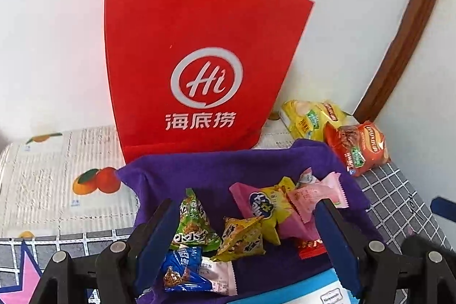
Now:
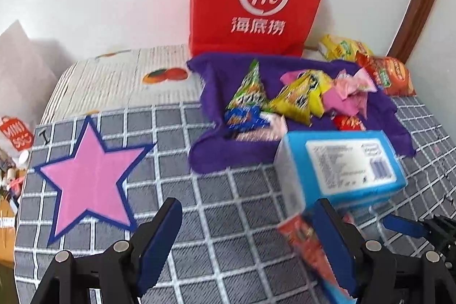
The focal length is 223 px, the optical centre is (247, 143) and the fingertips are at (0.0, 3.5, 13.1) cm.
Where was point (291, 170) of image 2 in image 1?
out of view
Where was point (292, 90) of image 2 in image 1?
[240, 237]
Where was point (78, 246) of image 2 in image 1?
out of view
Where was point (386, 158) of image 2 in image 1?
[348, 302]
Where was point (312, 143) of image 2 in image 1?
out of view
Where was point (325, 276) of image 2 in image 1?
out of view
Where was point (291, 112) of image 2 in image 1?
[238, 257]
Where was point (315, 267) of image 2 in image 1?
out of view
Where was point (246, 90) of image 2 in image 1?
[183, 228]
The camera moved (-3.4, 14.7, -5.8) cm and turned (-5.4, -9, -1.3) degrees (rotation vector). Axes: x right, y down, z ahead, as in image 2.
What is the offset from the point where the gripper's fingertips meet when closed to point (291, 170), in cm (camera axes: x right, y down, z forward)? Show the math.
Same point in image 1: out of view, so can't triangulate
Depth by eye: about 22.5 cm
Right of the camera = (x - centre x) * depth / focal length = (291 - 247) * 22.5 / 223 = 4.4 cm
Down from the camera = (y - centre y) * depth / focal length = (170 - 143) * 22.5 / 223 = 2.7 cm
From the fingertips = (right, down, depth) - fingertips = (4.4, 2.7, 22.5) - (0.0, 3.5, 13.1) = (4.4, -0.8, 9.4) cm
Between the fingers? no
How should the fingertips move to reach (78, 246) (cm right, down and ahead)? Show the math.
Same point in image 1: out of view, so can't triangulate
Depth by eye: about 16.8 cm
Right of the camera: about -18.2 cm
Down from the camera: about 11.0 cm
From the fingertips = (right, down, depth) - fingertips = (-18.2, 11.0, 16.8) - (0.0, 3.5, 13.1) = (-18.2, 7.5, 3.7) cm
Between the fingers? no
